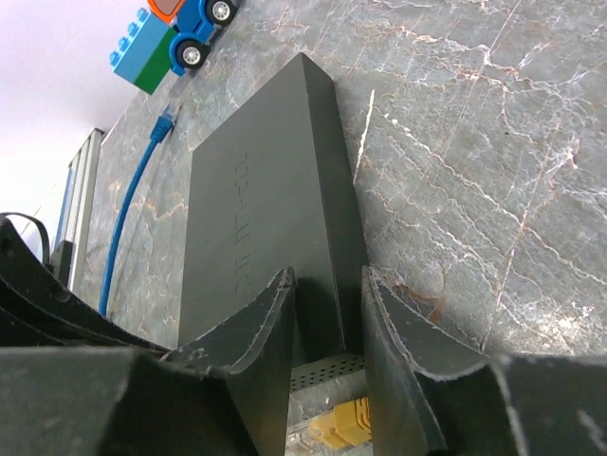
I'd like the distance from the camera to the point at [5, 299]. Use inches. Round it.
Its depth is about 7 in.
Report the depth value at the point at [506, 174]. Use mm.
The point at [506, 174] sits about 138 mm away.
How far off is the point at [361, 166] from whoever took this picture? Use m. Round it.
I'd say 0.19 m.
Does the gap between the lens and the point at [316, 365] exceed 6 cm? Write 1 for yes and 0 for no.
1
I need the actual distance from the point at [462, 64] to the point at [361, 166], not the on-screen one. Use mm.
61 mm
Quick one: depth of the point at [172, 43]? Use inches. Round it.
Somewhere near 15 in.
